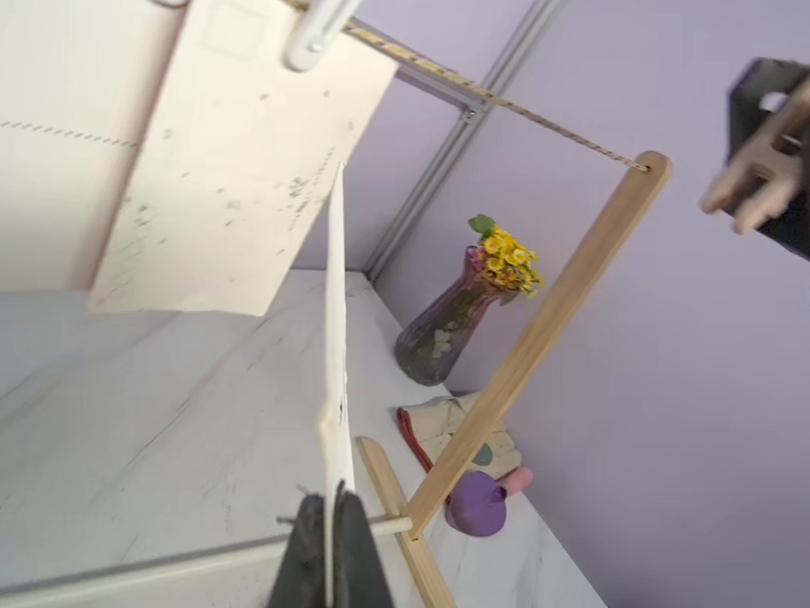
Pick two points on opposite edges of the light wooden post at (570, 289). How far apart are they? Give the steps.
Actual size: about 44.4 cm
Edges: (411, 530), (661, 154)
Apparent size = sqrt((661 - 411)^2 + (530 - 154)^2) = 452 px
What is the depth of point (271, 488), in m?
0.54
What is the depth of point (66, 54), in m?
0.16
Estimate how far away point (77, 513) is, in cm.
42.6
